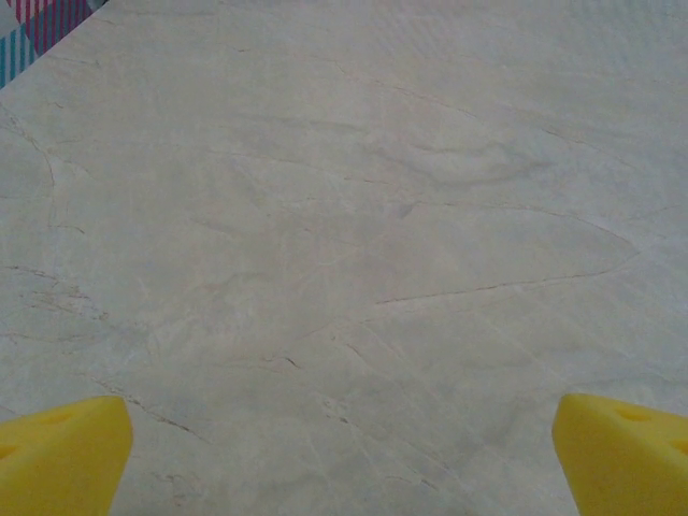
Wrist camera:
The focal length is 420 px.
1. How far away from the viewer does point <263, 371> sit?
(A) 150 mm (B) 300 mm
(A) 150 mm
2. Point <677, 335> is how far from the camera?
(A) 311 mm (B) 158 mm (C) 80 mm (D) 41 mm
(B) 158 mm
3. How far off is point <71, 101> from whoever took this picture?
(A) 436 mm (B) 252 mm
(B) 252 mm
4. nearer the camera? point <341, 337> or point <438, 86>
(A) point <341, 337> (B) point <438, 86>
(A) point <341, 337>
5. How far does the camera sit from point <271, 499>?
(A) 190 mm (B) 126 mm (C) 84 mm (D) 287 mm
(B) 126 mm
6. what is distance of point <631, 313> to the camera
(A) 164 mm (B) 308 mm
(A) 164 mm
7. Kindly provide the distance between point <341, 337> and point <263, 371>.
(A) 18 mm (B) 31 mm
(B) 31 mm
